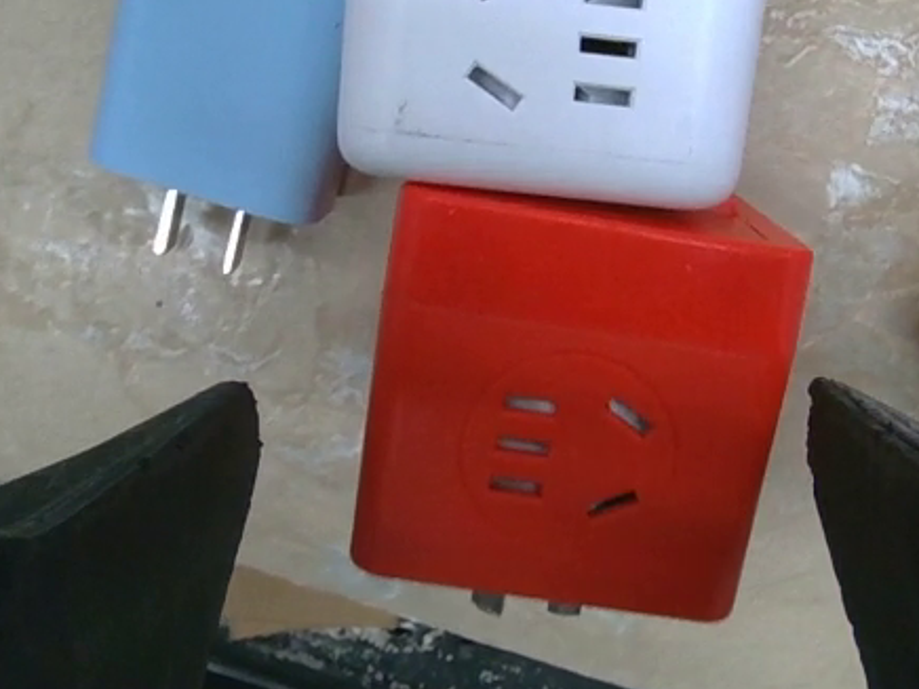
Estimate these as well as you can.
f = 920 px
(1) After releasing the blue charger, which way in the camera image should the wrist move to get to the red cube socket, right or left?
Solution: right
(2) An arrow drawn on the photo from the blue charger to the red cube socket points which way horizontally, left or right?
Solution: right
